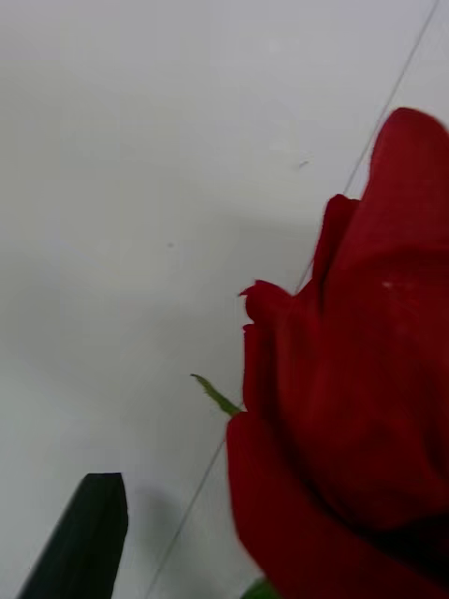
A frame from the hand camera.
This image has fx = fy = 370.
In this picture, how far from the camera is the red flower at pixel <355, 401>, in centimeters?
It's roughly 9.5 centimeters from the lens.

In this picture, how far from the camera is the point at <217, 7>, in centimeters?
It's roughly 12.2 centimeters from the lens.

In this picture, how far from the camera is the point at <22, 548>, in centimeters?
It's roughly 13.3 centimeters from the lens.

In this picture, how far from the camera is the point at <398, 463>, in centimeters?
It's roughly 9.2 centimeters from the lens.

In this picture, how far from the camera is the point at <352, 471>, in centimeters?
It's roughly 9.4 centimeters from the lens.

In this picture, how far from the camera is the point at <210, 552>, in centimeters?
It's roughly 11.2 centimeters from the lens.

